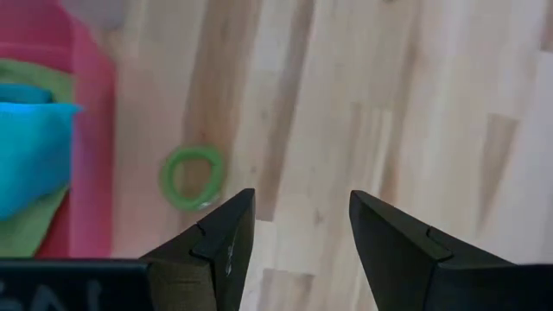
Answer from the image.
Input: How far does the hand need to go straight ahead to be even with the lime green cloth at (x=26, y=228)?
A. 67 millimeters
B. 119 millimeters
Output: A
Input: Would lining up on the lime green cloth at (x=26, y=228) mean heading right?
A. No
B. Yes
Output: A
